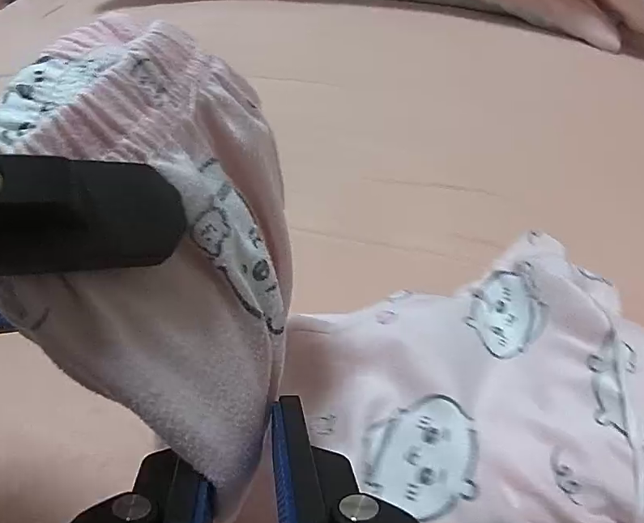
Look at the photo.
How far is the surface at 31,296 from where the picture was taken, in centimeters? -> 6.9 cm.
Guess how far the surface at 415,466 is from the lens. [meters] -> 0.140 m.
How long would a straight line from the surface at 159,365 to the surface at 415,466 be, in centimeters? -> 9.0 cm.
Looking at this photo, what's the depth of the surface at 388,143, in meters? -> 0.345 m.
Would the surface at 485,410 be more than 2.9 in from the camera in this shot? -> Yes.
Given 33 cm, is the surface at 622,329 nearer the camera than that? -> Yes.
